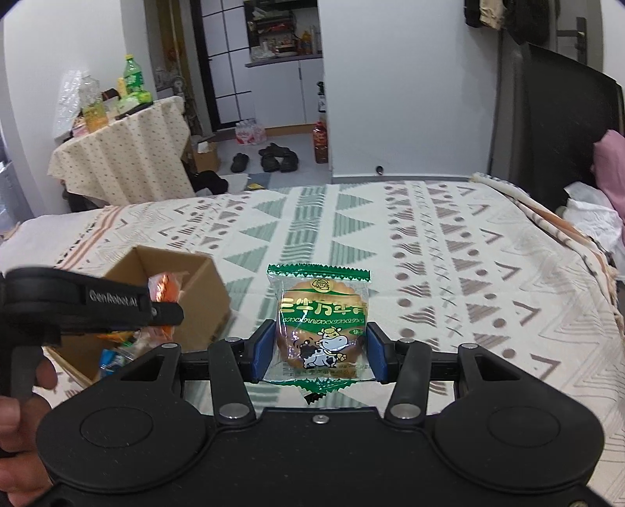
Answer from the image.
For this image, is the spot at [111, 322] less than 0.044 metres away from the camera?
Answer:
No
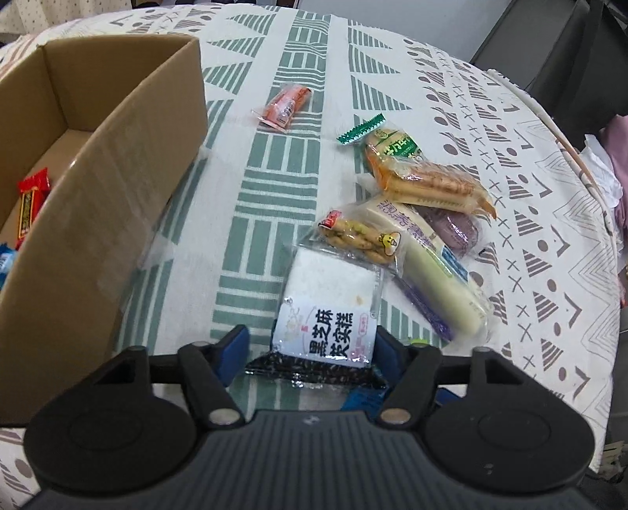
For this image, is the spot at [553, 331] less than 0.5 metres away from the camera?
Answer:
Yes
